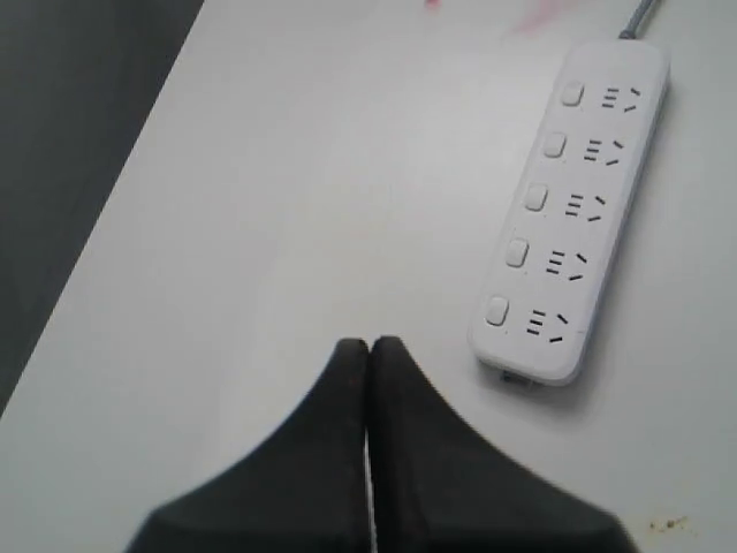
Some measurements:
The breadth of the power strip @ column 536, row 313 is about 7.3 cm.
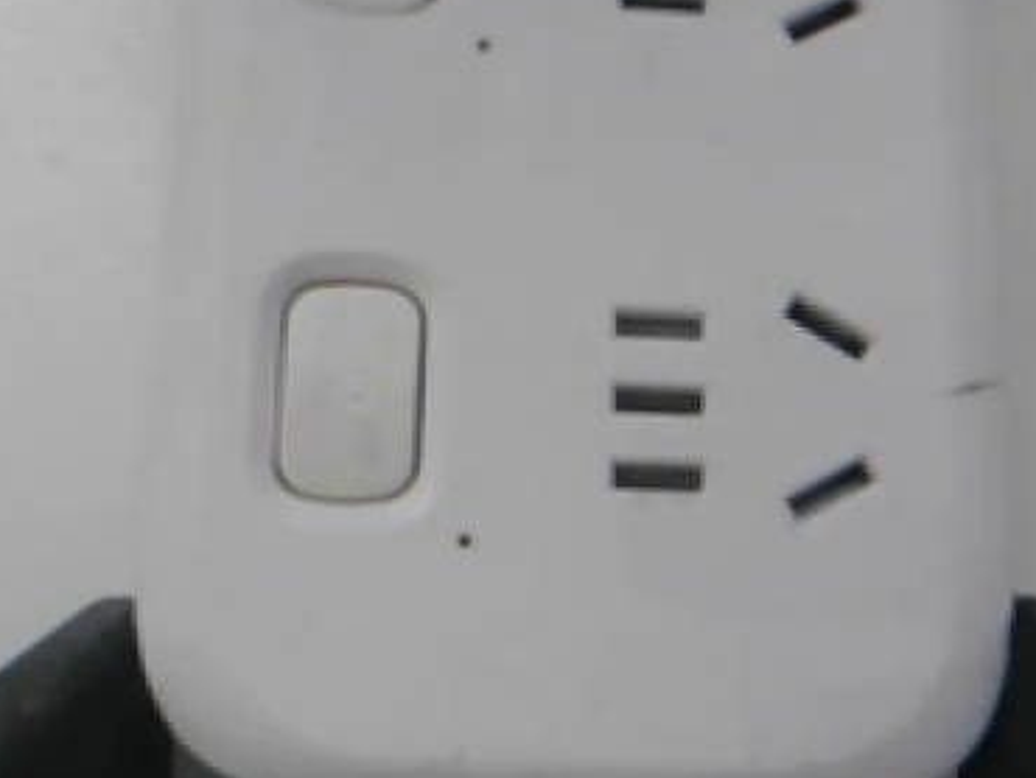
The breadth of the switch @ column 351, row 382 is about 1.1 cm.
